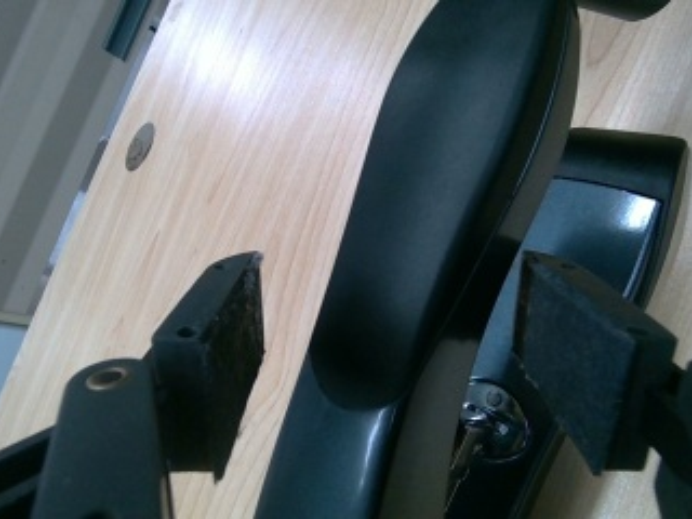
Q1. What's the depth of the stapler at (446,217) in this frame? Measure in millimeters. No need to be exact. Format: JSON
A1. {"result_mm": 87}

Q2. how far away is the spot at pixel (565,498) from the camera in this shot
Measure in millimeters. No need to be exact. Format: JSON
A2. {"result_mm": 148}

Q3. In the actual world, the spot at pixel (171,176) is how far from the stapler at (446,217)? Measure in millimeters. No need to be exact. Format: JSON
A3. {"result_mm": 335}

Q4. What's the depth to the spot at pixel (171,176)? Measure in millimeters. No need to be exact. Format: JSON
A4. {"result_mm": 376}

Q5. Determine whether the spot at pixel (238,210) is positioned at a distance of less than 180 millimeters from the camera. Format: JSON
A5. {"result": false}

